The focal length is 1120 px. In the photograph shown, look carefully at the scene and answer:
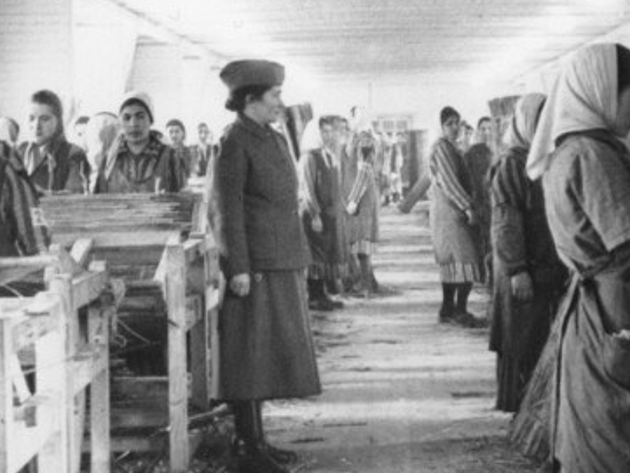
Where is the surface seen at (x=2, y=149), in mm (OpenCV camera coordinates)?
(-1664, -476, 6268)

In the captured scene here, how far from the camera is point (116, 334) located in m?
5.74

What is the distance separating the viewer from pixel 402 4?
16.9 meters

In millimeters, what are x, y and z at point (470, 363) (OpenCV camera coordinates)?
(1209, 991, 8719)

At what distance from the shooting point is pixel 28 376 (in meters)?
4.64

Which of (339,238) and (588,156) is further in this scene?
(339,238)

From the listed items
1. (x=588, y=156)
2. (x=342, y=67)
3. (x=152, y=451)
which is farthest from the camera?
(x=342, y=67)

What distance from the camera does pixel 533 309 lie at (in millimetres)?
6069

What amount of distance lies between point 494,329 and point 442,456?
0.88 meters

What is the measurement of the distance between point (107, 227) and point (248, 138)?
0.91 m

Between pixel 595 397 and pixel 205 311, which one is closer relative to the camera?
pixel 595 397

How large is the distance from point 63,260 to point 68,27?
11.8 metres

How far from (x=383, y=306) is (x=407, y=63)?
16.1 meters

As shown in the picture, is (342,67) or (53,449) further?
(342,67)

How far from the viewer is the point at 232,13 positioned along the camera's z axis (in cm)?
1781

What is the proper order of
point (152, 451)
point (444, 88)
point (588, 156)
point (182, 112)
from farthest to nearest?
point (444, 88) > point (182, 112) > point (152, 451) > point (588, 156)

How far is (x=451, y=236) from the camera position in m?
10.7

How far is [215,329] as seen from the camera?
22.2 ft

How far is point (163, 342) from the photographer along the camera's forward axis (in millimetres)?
5911

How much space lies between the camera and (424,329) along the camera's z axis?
34.9ft

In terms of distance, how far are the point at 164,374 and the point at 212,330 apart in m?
0.65

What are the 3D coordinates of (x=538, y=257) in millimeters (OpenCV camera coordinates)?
(1229, 118, 6111)

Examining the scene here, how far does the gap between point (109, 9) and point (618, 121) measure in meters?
13.6
